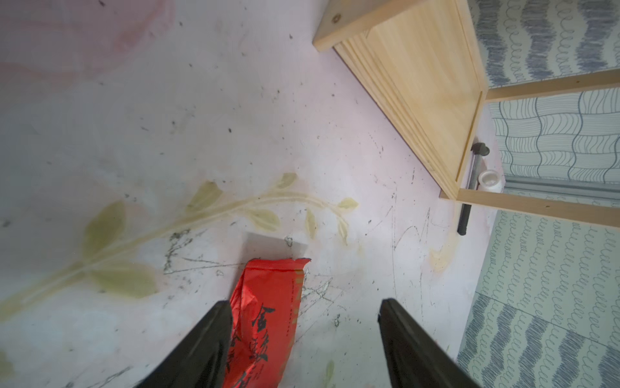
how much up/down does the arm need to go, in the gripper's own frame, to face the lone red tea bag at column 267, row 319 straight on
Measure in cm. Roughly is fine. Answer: down 5 cm
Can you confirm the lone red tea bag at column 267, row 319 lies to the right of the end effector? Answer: no
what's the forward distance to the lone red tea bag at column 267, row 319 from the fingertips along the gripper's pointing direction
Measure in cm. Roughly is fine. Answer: 3 cm
